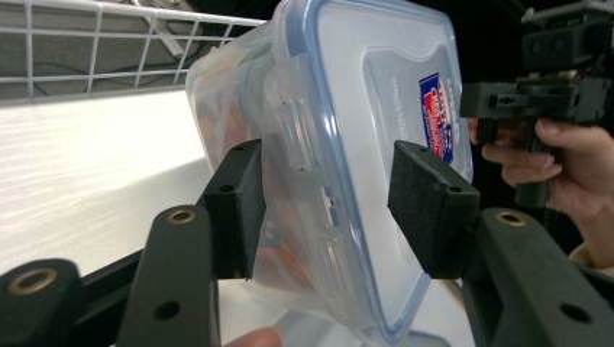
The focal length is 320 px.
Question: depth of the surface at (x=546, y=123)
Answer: 23.1 centimetres

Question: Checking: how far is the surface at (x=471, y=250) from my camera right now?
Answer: 7.7 centimetres

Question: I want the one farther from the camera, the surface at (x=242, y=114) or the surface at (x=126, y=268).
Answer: The surface at (x=242, y=114)

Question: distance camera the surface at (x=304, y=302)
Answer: 14.4 centimetres

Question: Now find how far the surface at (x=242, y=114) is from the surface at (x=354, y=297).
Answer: 8.3 centimetres

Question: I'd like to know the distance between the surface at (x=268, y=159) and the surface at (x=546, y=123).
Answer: 22.5 centimetres

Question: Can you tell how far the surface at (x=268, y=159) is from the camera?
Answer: 11.8 centimetres

